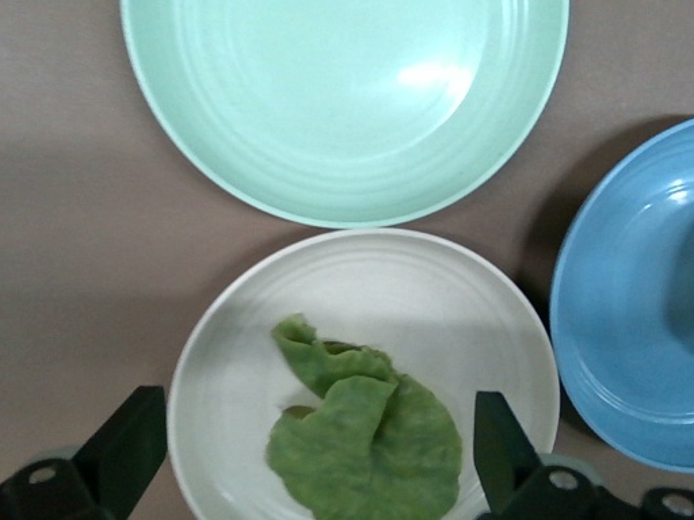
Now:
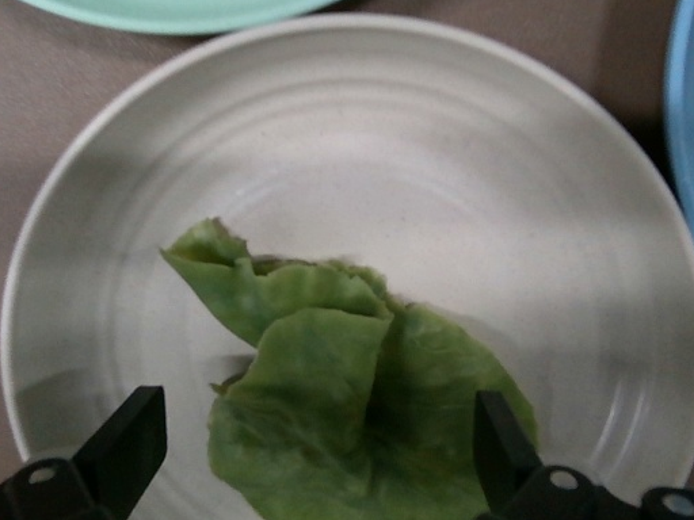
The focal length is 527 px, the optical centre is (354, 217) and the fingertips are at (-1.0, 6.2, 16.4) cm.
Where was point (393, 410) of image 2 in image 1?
[387, 434]
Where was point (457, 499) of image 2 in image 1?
[416, 489]
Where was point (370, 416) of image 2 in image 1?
[374, 437]
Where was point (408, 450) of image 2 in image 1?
[394, 458]
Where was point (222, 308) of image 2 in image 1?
[300, 367]
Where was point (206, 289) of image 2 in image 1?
[292, 356]
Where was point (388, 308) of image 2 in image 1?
[394, 377]
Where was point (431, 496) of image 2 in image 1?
[403, 486]
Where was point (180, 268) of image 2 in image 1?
[279, 343]
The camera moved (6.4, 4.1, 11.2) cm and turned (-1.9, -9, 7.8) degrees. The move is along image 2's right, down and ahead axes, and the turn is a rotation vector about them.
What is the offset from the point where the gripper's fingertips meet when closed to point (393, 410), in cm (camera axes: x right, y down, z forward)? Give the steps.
In image 1: (387, 434)
Lens distortion: small
Corrected for the turn = (387, 434) rotated by (1.9, 9, -7.8) degrees = (499, 407)
Shift in x = 499 - 393 = 106 px
Pixels from centre = 499 - 354 = 145 px
Depth = (focal length · move right - pixels from centre · move ahead) / shift = (527 · 6.4 - 145 · 11.2) / 106 = (3372.8 - 1624) / 106 = 1748.8 / 106 = 16.5 cm
Right of the camera = (x - centre x) · depth / focal length = (393 - 354) · 16.5 / 527 = 1.2 cm
Down from the camera = (y - centre y) · depth / focal length = (410 - 217) · 16.5 / 527 = 6.0 cm
From the fingertips = (right, down, depth) - fingertips = (1.2, 6.0, 16.5) - (-1.0, 6.2, 16.4) = (2.2, -0.2, 0.1) cm
Is that point where the fingertips would close? maybe
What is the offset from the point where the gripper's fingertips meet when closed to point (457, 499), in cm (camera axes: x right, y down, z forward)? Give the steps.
In image 1: (416, 489)
Lens distortion: small
Corrected for the turn = (416, 489) rotated by (1.9, 9, -7.8) degrees = (537, 460)
Shift in x = 537 - 457 = 80 px
Pixels from centre = 537 - 354 = 183 px
Depth = (focal length · move right - pixels from centre · move ahead) / shift = (527 · 6.4 - 183 · 11.2) / 80 = (3372.8 - 2049.6) / 80 = 1323.2 / 80 = 16.5 cm
Right of the camera = (x - centre x) · depth / focal length = (457 - 354) · 16.5 / 527 = 3.2 cm
Down from the camera = (y - centre y) · depth / focal length = (499 - 217) · 16.5 / 527 = 8.8 cm
From the fingertips = (right, down, depth) - fingertips = (3.2, 8.8, 16.5) - (-1.0, 6.2, 16.4) = (4.2, 2.6, 0.1) cm
Is that point where the fingertips would close? no
